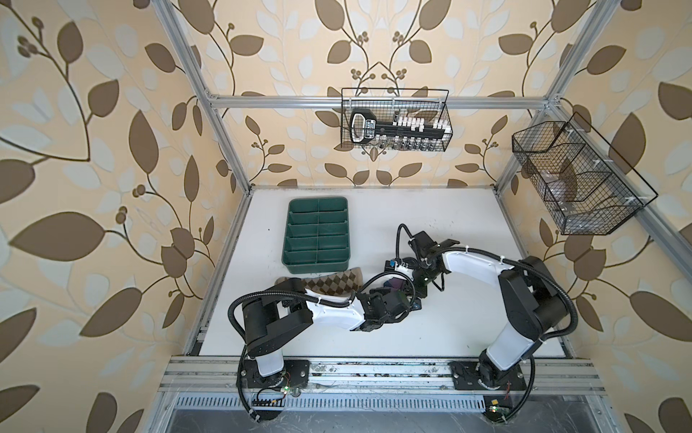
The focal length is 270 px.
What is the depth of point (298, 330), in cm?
44.8
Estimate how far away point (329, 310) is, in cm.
52.2
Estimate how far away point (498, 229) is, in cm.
108.2
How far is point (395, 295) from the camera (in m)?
0.66
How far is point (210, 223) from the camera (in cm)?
99.2
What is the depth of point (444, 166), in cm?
117.2
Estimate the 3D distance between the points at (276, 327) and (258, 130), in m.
0.82
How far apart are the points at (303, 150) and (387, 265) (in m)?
0.60
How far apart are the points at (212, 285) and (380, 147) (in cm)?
79.0
